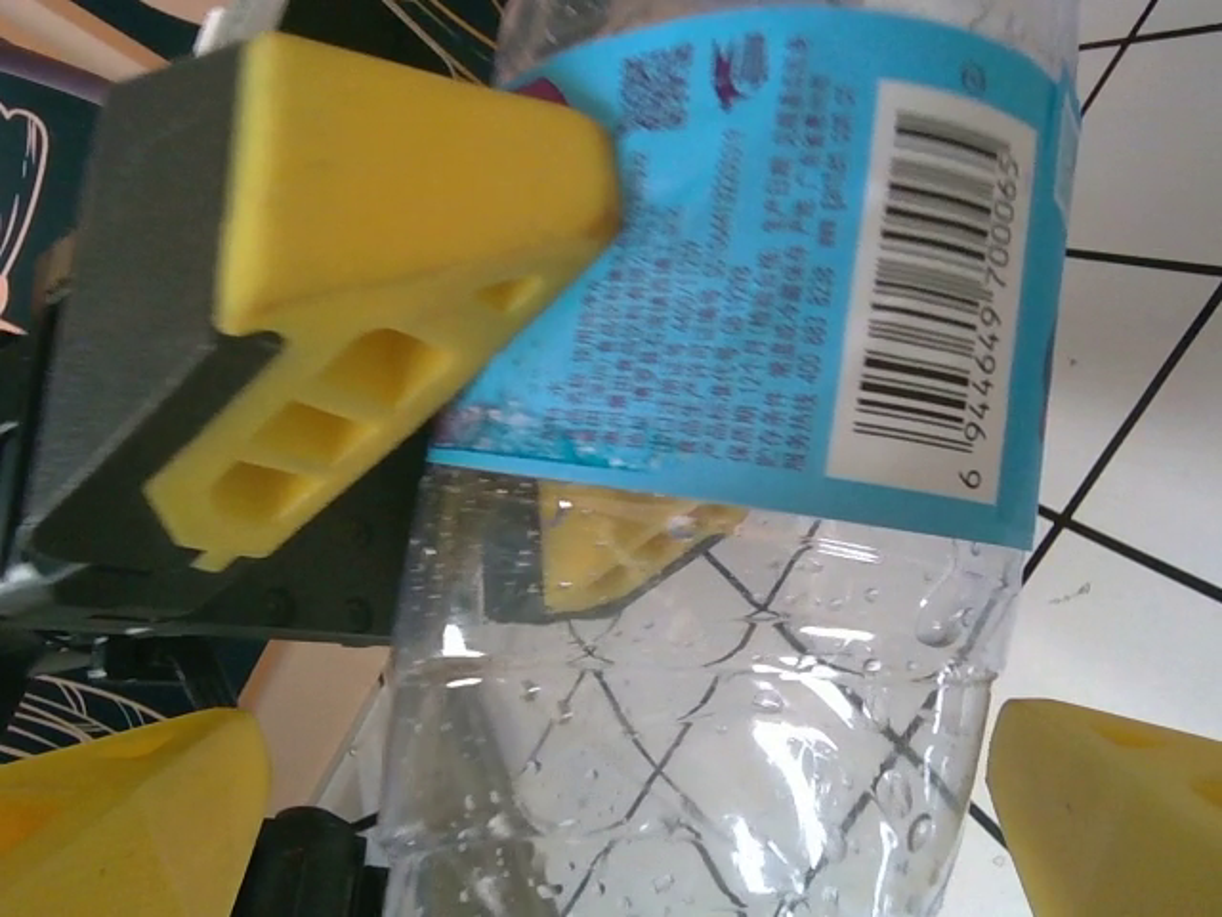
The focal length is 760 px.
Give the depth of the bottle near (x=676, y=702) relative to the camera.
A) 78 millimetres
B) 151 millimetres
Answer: A)
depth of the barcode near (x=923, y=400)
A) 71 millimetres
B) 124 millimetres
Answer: A)
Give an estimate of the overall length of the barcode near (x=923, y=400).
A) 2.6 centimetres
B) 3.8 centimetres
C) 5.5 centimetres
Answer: B)
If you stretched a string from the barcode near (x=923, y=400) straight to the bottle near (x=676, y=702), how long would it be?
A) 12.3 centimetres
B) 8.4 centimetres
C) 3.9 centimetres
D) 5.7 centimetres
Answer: C)
